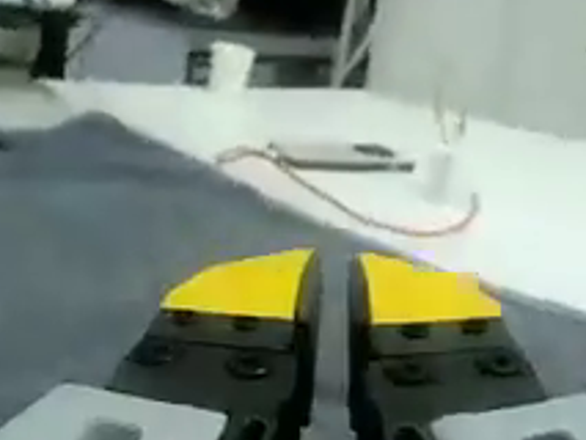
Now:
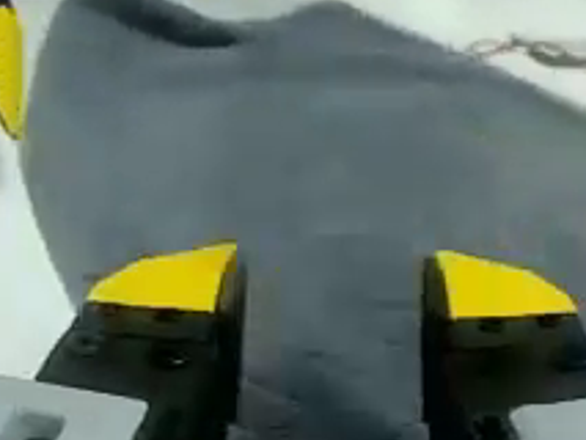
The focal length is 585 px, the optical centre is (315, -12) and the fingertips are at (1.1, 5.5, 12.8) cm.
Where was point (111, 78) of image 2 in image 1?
out of view
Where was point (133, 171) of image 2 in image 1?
out of view
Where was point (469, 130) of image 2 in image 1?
[169, 224]
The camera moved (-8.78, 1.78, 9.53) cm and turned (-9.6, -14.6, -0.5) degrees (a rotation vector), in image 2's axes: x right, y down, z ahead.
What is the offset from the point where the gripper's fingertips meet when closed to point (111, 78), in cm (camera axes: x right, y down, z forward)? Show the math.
In image 1: out of view, so can't triangulate
Estimated depth ≈ 31.3 cm
Right of the camera ≈ -11.6 cm
Down from the camera ≈ 5.1 cm
From the fingertips = (right, down, depth) - fingertips = (-11.6, 5.1, 31.3) - (1.1, 5.5, 12.8) = (-12.7, -0.4, 18.5) cm
Is that point where the fingertips would close? no
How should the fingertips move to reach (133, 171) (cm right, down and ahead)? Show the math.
In image 1: out of view, so can't triangulate
Estimated depth ≈ 22.2 cm
Right of the camera ≈ -7.5 cm
Down from the camera ≈ 7.5 cm
From the fingertips = (right, down, depth) - fingertips = (-7.5, 7.5, 22.2) - (1.1, 5.5, 12.8) = (-8.6, 2.0, 9.4) cm
Is that point where the fingertips would close? no
